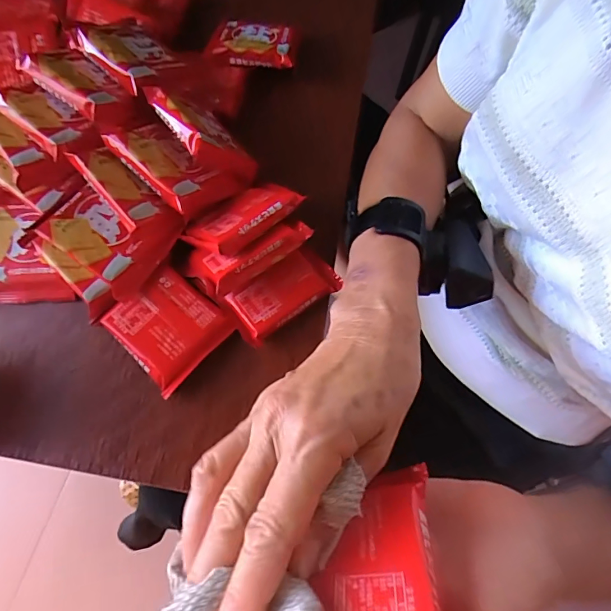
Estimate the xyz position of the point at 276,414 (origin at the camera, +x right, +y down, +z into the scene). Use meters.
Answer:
(-0.013, 0.048, 0.195)

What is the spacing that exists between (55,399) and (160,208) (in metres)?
0.168

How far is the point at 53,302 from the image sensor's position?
360 mm

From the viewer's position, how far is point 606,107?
200 millimetres

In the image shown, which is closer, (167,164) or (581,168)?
(581,168)

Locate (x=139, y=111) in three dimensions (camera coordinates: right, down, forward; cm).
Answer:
(-13.4, -15.6, 34.1)

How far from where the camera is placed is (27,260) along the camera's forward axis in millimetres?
352

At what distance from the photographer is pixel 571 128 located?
0.214 m

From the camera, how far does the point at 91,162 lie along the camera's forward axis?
319mm

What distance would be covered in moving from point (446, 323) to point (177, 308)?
8.86 inches

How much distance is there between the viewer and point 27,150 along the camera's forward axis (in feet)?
1.113

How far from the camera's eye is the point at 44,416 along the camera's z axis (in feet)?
1.088

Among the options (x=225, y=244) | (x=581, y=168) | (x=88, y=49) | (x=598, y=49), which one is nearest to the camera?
(x=598, y=49)

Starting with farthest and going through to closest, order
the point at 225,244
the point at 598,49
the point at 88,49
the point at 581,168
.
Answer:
1. the point at 88,49
2. the point at 225,244
3. the point at 581,168
4. the point at 598,49

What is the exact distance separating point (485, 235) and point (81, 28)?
0.372 metres

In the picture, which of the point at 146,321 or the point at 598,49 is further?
the point at 146,321

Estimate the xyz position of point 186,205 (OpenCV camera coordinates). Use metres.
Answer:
(-0.092, -0.078, 0.330)

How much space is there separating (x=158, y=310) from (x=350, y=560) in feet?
0.753

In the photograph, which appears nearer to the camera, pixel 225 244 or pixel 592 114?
pixel 592 114

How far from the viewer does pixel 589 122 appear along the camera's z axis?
208 millimetres

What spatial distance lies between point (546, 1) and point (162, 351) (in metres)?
0.328

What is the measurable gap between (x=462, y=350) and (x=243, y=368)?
0.618 ft

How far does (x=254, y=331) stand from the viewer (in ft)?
1.123
